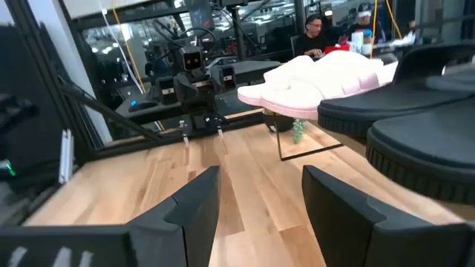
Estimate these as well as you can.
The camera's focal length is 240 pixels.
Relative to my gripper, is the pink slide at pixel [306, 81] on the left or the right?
From what I can see, right.

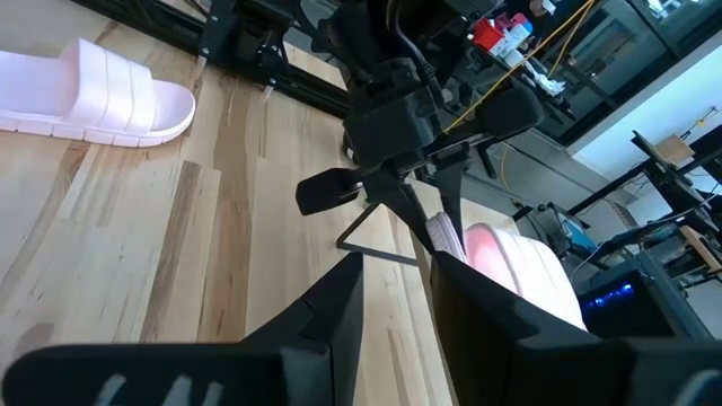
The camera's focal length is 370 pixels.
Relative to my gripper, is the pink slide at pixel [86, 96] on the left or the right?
From what I can see, left.

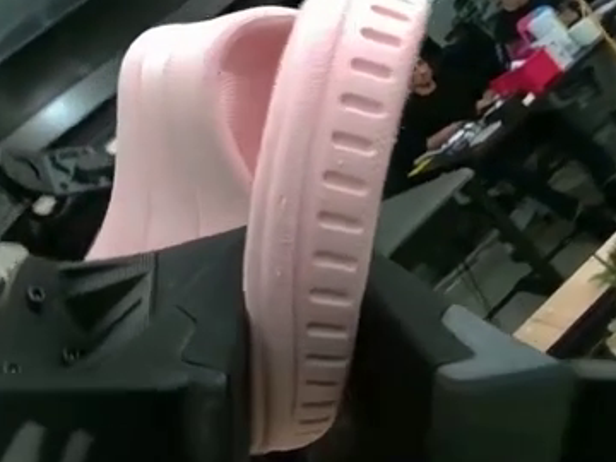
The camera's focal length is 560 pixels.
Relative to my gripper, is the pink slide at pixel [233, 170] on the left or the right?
From what I can see, left.

